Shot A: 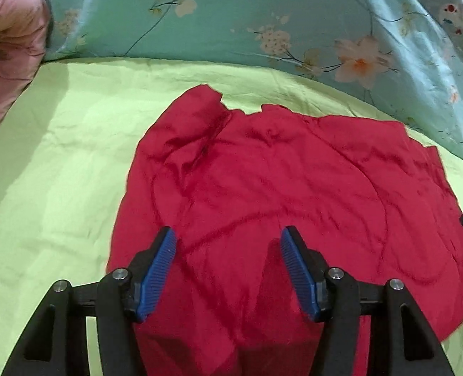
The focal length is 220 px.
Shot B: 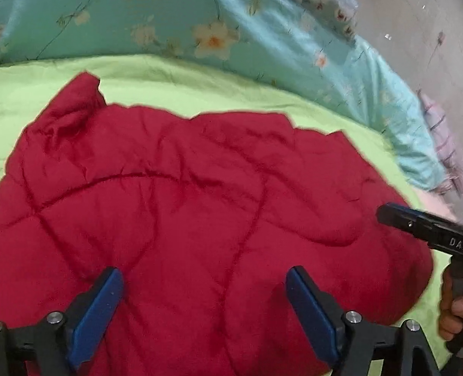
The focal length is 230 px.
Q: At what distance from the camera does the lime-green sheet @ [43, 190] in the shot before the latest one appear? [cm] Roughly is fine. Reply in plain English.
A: 19 centimeters or so.
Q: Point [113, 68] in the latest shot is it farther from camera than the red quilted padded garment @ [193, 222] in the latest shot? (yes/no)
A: Yes.
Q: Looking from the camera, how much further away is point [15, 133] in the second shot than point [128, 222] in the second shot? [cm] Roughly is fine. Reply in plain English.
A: 10 centimeters, approximately.
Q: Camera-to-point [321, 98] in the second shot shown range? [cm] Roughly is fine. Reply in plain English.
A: The depth is 66 centimeters.
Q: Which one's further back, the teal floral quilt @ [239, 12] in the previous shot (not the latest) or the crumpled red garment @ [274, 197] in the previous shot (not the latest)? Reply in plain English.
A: It's the teal floral quilt.
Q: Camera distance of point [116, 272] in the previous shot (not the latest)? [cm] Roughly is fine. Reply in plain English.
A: About 7 centimeters.
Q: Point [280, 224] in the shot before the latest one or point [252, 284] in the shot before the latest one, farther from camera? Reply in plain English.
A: That's point [280, 224] in the shot before the latest one.
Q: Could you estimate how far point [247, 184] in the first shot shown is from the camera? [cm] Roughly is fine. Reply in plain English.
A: I'd estimate 15 centimeters.
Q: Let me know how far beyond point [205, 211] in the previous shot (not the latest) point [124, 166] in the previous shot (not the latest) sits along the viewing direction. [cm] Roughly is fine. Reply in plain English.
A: The gap is 9 centimeters.
